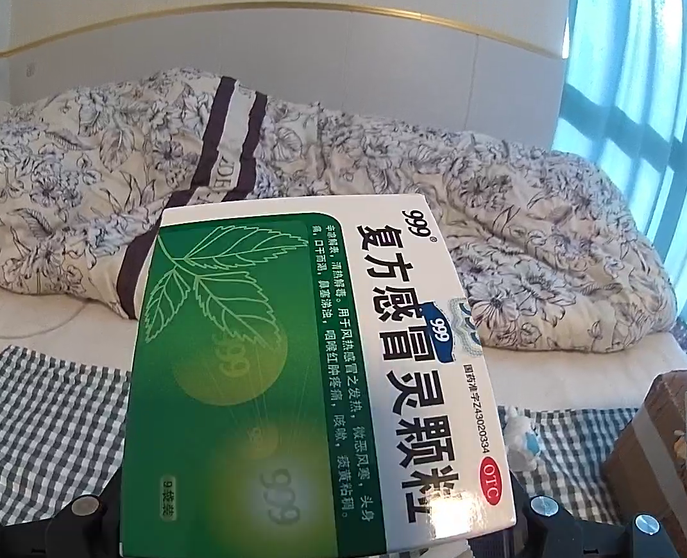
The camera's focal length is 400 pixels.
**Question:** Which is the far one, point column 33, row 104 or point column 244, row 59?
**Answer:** point column 244, row 59

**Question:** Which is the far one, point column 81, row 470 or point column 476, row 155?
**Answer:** point column 476, row 155

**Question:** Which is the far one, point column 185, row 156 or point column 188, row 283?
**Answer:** point column 185, row 156

